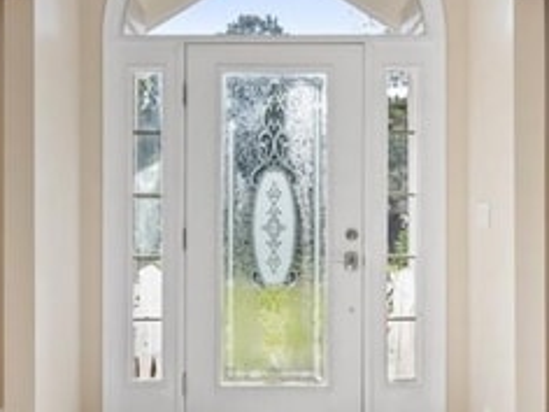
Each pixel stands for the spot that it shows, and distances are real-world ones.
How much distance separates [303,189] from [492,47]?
122 cm

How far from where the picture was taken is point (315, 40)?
163 inches

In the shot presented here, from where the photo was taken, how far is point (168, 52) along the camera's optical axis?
411cm

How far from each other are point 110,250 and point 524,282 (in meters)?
2.15

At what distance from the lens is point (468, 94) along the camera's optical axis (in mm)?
4061

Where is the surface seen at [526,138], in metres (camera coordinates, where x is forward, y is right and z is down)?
(3.32, 1.12, -0.29)

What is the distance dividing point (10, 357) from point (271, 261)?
1500mm

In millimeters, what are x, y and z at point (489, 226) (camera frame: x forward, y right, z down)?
(3686, 1067, 110)

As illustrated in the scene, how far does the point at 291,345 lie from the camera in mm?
4107

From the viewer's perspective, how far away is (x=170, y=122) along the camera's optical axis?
410cm

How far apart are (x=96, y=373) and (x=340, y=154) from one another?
1.80m

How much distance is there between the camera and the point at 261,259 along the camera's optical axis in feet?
13.5

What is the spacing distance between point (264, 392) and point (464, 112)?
1.89 metres

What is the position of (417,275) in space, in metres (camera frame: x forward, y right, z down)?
(4.09, 0.79, 0.39)

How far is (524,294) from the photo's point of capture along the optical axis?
10.8 feet

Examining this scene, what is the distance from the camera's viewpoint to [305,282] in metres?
4.12

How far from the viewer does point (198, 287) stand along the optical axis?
13.4 feet

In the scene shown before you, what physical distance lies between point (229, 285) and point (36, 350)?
120cm
